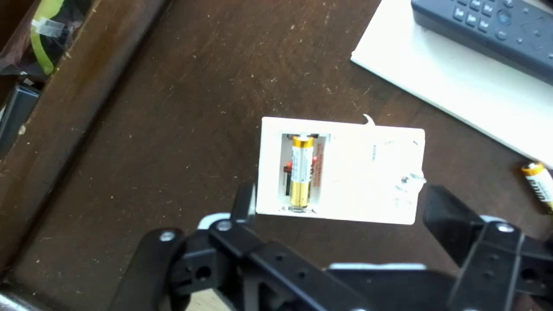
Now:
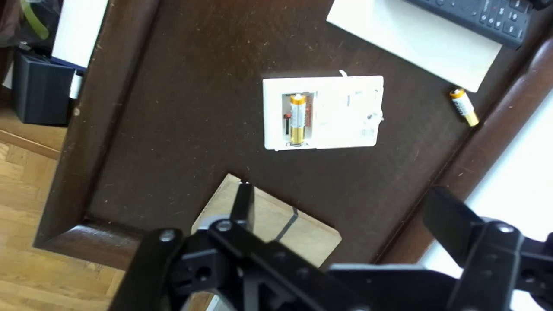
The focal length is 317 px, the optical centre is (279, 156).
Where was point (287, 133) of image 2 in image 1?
[286, 193]
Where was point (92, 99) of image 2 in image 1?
[44, 117]
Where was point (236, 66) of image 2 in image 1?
[234, 103]
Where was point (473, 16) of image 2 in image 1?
[550, 59]
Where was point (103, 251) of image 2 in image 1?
out of view
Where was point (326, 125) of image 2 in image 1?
[341, 184]
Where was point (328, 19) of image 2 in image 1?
[353, 58]
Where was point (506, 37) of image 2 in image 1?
out of view
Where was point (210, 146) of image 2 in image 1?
[186, 202]
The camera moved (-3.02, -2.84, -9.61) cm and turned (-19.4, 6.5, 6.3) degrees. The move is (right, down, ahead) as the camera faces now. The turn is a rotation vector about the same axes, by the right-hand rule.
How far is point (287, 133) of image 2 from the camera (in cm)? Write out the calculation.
Match in image 1: (286, 193)
Lens distortion: small
Without the rotation = (286, 193) rotated by (19.4, -6.5, -6.3) degrees = (248, 85)
Disparity in y = 85 - 133 = -48 px
Pixels from centre = 85 - 156 = -71 px
Depth = (focal length × move down - pixels from centre × move ahead) / disparity = (317 × (-2.84) - (-71) × (-9.61)) / (-48) = (-900.28 - 682.31) / (-48) = -1582.59 / (-48) = 33.0 cm
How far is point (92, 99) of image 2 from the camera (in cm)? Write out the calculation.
Match in image 1: (44, 117)
Lens distortion: small
Without the rotation = (44, 117) rotated by (19.4, -6.5, -6.3) degrees = (-55, 23)
Disparity in x = -55 - 92 = -147 px
Pixels from centre = -55 - 279 = -334 px
Depth = (focal length × move right - pixels from centre × move ahead) / disparity = (317 × (-3.02) - (-334) × (-9.61)) / (-147) = (-957.34 - 3209.74) / (-147) = -4167.08 / (-147) = 28.3 cm
